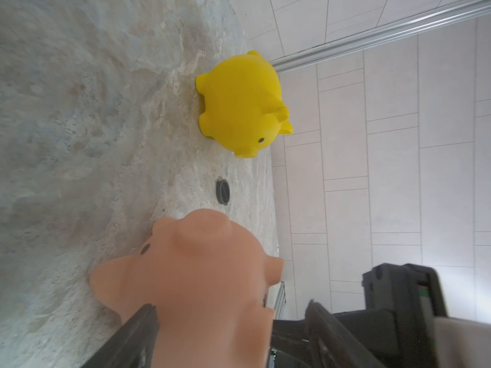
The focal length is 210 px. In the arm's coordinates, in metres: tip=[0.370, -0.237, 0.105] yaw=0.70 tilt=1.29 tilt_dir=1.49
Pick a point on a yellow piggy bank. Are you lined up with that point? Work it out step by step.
Yellow piggy bank: pixel (245, 116)
Going straight down, the gripper lands at: (123, 299)
Offset right in the image ~ 0.100 m
Offset up in the image ~ 0.168 m
Image right, in the arm's axes = (cos(yaw), sin(yaw)) = (cos(0.70), sin(0.70)) = (0.765, 0.644)
Image up, in the arm's axes = (-sin(yaw), cos(yaw)) = (-0.644, 0.765)
Move = offset right * image right + offset up * image up = 0.100 * (0.765, 0.644) + 0.168 * (-0.644, 0.765) = (-0.032, 0.193) m
Goal = tip + move = (0.370, -0.237) + (-0.032, 0.193) = (0.338, -0.044) m
Length of the move = sqrt((-0.032)**2 + 0.193**2) = 0.196 m
Lined up (within 0.02 m)? 0.196 >= 0.02, so no
